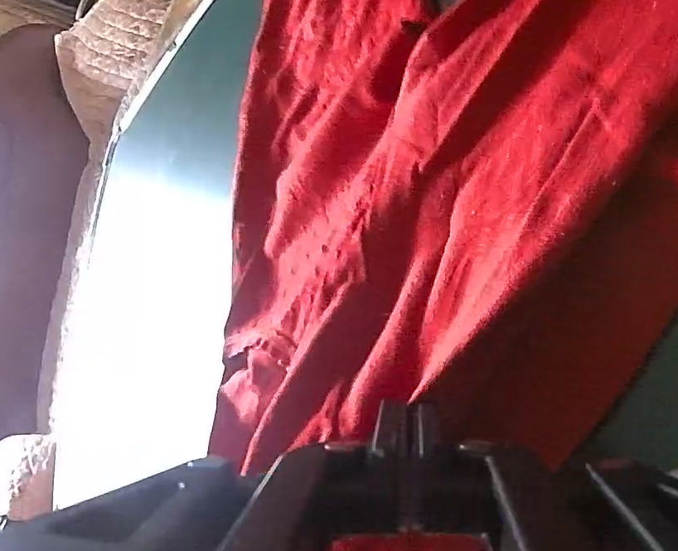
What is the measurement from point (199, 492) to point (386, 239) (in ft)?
0.347

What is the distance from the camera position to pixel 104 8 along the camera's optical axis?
1362 mm

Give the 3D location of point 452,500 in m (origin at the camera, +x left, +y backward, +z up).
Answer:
(-0.017, -0.089, -0.034)

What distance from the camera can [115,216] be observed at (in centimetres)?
50.3

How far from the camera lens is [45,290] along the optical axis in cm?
149.2

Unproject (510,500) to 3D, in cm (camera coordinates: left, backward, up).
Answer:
(-2.3, -7.8, -3.1)

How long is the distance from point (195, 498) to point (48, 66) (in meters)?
1.939

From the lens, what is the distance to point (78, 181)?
1584 millimetres

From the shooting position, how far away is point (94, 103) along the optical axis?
1.525 m

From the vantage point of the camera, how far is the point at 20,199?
155.1 centimetres

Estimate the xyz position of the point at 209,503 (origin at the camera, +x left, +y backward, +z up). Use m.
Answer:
(0.019, -0.081, -0.032)

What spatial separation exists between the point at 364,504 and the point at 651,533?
43 millimetres

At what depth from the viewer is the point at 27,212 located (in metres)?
1.545

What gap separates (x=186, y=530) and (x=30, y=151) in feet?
5.873

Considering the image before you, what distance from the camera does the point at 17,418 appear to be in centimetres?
137.2

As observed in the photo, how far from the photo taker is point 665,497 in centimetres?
7.3
